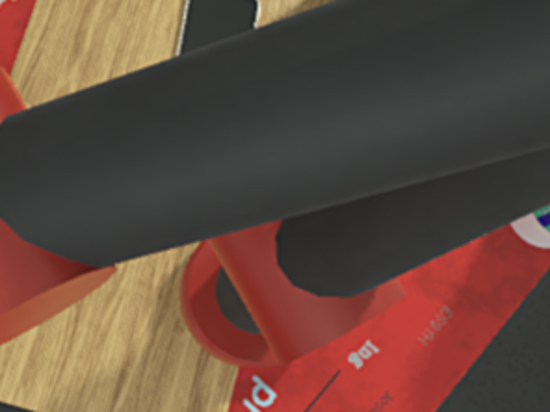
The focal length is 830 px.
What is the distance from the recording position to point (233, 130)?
302 millimetres

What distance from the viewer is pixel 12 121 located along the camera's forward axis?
338 millimetres

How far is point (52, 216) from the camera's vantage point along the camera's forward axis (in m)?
0.320

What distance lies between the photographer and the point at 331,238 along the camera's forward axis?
0.482 m

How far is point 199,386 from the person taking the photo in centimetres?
71.9

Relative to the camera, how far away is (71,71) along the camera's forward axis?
0.761 m

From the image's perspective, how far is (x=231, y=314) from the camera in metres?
0.679
